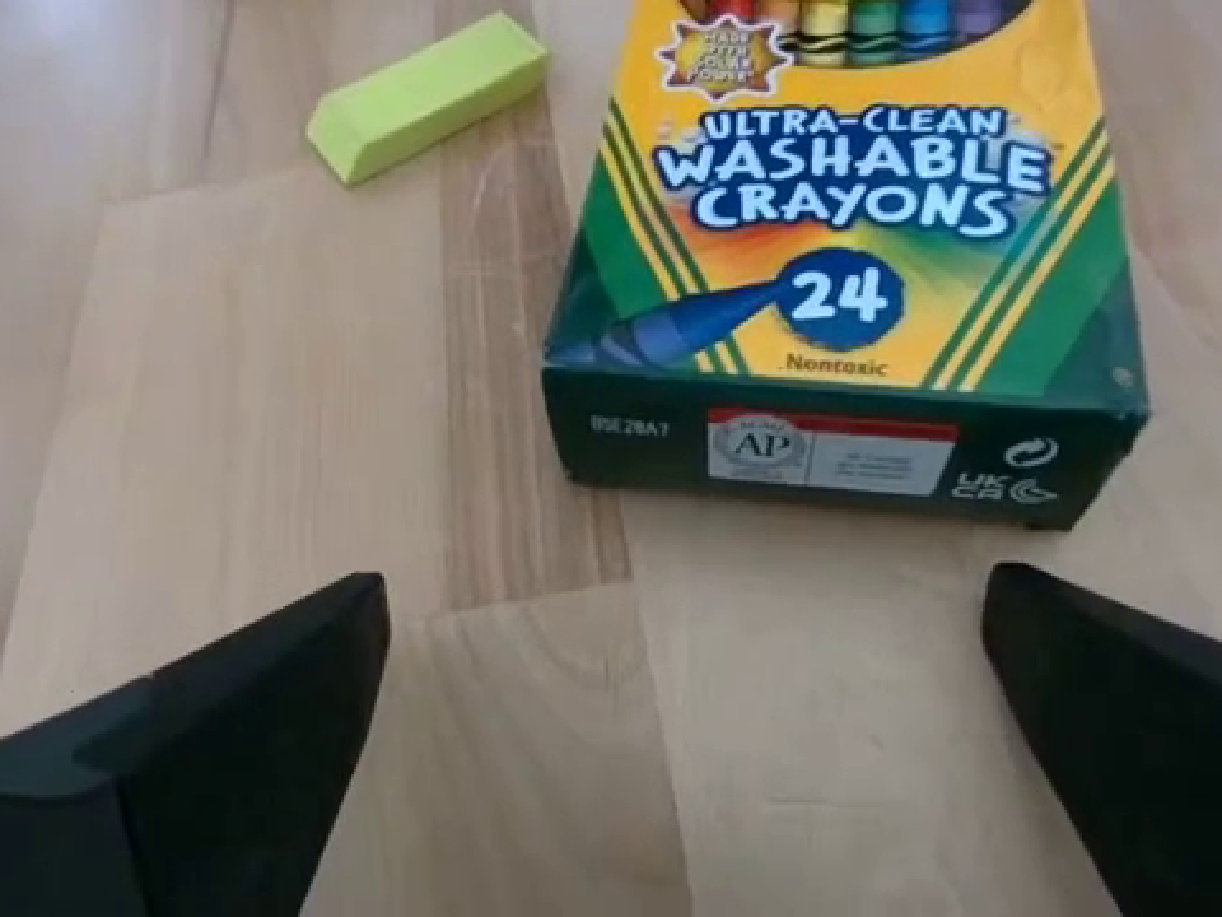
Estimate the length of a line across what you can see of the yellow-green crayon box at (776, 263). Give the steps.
Real size ≈ 7.0 cm
Opposite edges: (571, 263), (1126, 263)
Apparent size = 1126 - 571 = 555 px
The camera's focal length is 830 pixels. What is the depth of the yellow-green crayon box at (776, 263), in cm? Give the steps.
Distance = focal length * real size / apparent size = 830 * 7.0 / 555 = 10.5 cm
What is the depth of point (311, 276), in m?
0.15
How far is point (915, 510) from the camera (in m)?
0.12
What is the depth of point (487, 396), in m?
0.14
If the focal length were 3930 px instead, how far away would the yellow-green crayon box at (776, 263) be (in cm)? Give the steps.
Distance = focal length * real size / apparent size = 3930 * 7.0 / 555 = 49.6 cm
